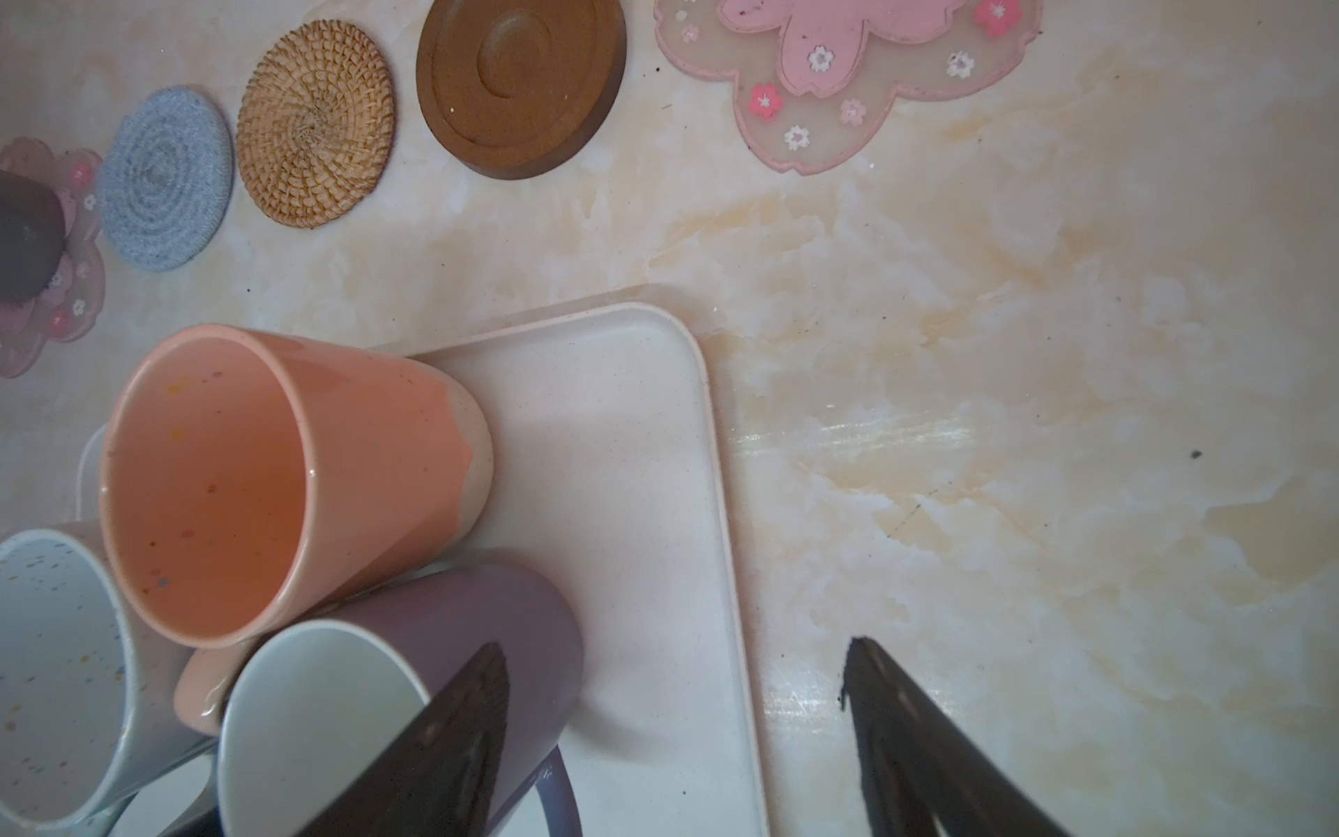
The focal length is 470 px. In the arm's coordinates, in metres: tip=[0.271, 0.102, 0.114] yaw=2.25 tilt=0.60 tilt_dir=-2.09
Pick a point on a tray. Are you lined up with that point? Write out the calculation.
Tray: pixel (607, 503)
Going straight down, the gripper lands at: (731, 566)
Error right in the image ~ -0.055 m
Error up in the image ~ 0.021 m
Image right, in the arm's axes = (cos(yaw), sin(yaw)) = (cos(2.25), sin(2.25)) = (-0.628, 0.778)
Image up, in the arm's axes = (-sin(yaw), cos(yaw)) = (-0.778, -0.628)
Move = error right * image right + error up * image up = -0.055 * (-0.628, 0.778) + 0.021 * (-0.778, -0.628) = (0.018, -0.056) m
New position = tip + move = (0.271, 0.102) + (0.018, -0.056) = (0.289, 0.046) m
Length of the move = sqrt(0.018**2 + (-0.056)**2) = 0.059 m
Lined up (within 0.02 m)? 0.059 >= 0.02, so no
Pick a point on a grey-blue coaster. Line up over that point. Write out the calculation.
Grey-blue coaster: pixel (164, 178)
Going straight down, the gripper lands at: (731, 566)
Error right in the image ~ -0.342 m
Error up in the image ~ 0.193 m
Image right, in the arm's axes = (cos(yaw), sin(yaw)) = (cos(2.25), sin(2.25)) = (-0.628, 0.778)
Image up, in the arm's axes = (-sin(yaw), cos(yaw)) = (-0.778, -0.628)
Move = error right * image right + error up * image up = -0.342 * (-0.628, 0.778) + 0.193 * (-0.778, -0.628) = (0.065, -0.387) m
New position = tip + move = (0.271, 0.102) + (0.065, -0.387) = (0.336, -0.285) m
Length of the move = sqrt(0.065**2 + (-0.387)**2) = 0.392 m
Lined up to begin with (within 0.02 m)? 0.392 >= 0.02, so no
